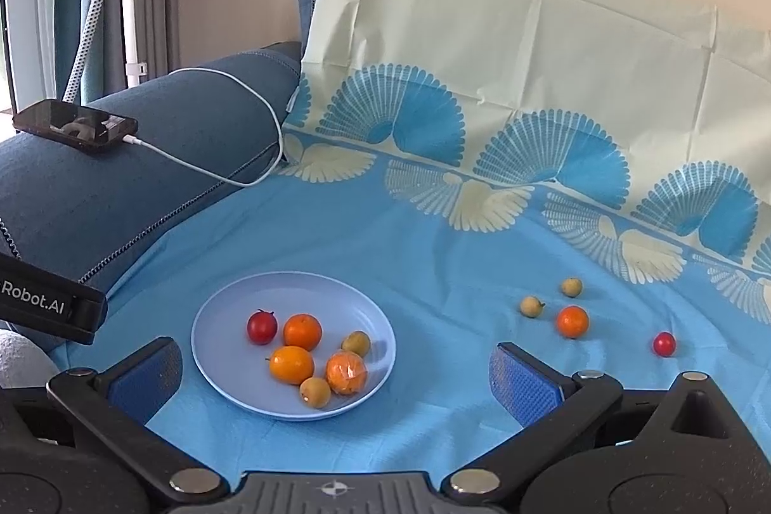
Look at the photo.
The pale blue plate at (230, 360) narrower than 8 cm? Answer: nope
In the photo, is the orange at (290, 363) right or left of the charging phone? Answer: right
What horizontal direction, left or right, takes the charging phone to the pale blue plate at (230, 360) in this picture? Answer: right
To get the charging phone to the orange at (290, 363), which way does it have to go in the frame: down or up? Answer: down
